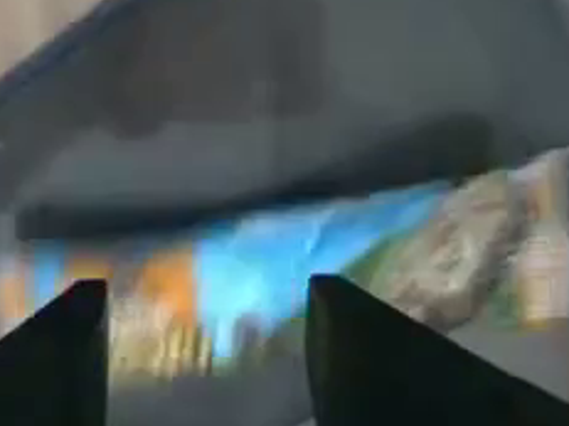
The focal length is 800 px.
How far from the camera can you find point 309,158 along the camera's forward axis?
202 millimetres

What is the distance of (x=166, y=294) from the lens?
7.76 inches

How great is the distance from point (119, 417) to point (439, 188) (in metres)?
0.102

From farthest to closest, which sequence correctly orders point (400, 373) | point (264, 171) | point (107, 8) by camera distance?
point (264, 171), point (107, 8), point (400, 373)

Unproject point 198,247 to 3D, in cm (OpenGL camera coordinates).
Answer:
(-2.2, -0.8, -19.7)

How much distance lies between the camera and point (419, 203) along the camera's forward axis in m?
0.207

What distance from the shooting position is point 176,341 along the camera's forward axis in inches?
7.87

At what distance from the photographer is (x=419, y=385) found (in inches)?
3.06

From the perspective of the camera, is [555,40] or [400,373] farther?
[555,40]

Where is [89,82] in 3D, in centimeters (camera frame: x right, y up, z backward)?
(-4.6, 3.1, -18.2)

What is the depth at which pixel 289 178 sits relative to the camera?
0.665 ft

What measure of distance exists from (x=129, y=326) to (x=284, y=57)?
0.076m

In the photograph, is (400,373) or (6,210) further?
(6,210)

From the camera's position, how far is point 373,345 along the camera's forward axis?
0.086 metres

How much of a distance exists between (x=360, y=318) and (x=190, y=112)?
4.26 inches

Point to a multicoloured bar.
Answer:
(294, 259)

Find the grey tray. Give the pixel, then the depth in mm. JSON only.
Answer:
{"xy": [331, 20], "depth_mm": 191}

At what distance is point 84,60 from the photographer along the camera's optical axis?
18.0cm
